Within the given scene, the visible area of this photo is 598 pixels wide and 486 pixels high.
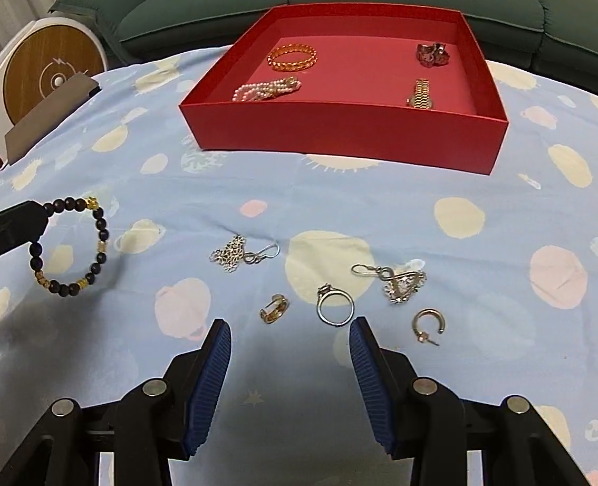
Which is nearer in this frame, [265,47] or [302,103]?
[302,103]

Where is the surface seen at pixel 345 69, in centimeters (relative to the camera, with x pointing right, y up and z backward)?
(5.0, 18.1, -30.5)

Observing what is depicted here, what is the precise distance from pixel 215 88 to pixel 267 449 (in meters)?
0.283

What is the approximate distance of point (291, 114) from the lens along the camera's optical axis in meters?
0.210

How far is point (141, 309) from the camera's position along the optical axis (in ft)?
0.631

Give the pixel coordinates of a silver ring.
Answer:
[333,304]

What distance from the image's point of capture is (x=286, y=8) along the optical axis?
1.099 feet

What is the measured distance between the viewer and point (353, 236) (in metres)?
0.196

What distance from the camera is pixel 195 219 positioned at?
22.6cm

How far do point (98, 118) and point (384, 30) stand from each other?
0.394 metres

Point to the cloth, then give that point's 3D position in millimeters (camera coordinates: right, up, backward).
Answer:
[74, 245], at (-196, -3, -236)

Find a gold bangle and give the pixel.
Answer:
[293, 58]

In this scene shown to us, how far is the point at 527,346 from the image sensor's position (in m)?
0.138

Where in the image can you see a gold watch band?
(420, 94)

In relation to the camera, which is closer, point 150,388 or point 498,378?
point 150,388

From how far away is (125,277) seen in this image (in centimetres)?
20.9

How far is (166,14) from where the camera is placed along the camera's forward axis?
0.824 metres

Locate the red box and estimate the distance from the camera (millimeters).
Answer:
[340, 129], 211 millimeters

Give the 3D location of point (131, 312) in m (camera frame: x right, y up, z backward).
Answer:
(-0.111, -0.046, -0.192)

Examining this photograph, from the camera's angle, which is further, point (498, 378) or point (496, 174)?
point (496, 174)

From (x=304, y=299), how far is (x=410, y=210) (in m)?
0.088

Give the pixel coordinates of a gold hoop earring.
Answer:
(275, 310)

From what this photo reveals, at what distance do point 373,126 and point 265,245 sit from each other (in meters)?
0.105
